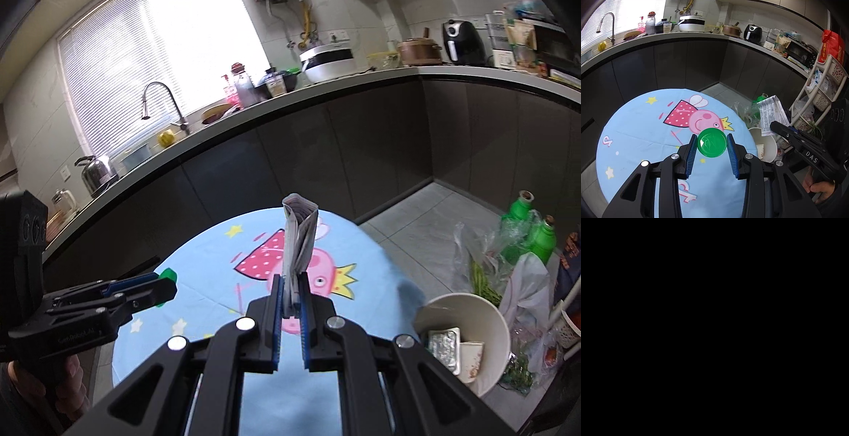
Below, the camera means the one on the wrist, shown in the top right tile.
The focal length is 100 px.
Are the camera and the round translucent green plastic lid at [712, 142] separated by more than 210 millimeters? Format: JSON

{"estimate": false}

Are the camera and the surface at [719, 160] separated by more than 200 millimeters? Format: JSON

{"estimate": true}

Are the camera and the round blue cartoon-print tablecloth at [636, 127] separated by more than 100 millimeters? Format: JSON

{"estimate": true}

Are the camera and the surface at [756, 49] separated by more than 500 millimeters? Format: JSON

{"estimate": true}

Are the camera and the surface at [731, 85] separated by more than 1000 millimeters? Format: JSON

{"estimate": true}

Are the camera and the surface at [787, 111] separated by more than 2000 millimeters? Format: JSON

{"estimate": false}

